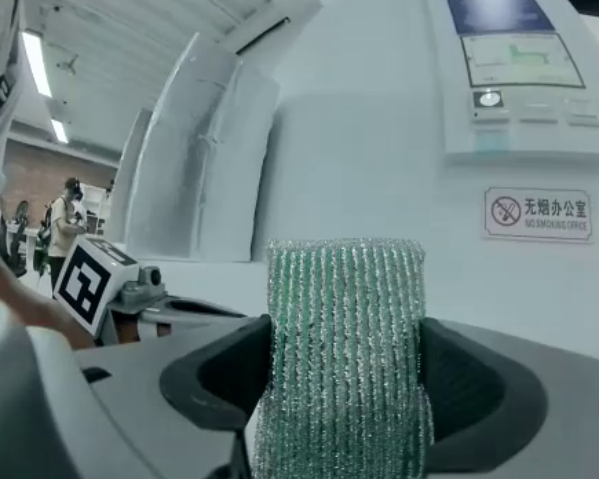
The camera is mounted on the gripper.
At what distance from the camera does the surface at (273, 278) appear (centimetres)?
Looks like 9.9 centimetres.

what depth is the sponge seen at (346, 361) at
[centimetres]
8.0 centimetres.

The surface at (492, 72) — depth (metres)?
Close to 0.260 metres.

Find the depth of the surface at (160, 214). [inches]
I'd estimate 19.0 inches.

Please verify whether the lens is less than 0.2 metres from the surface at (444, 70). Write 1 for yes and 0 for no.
0

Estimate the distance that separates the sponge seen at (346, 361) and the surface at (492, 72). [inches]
Just about 25.1 inches.

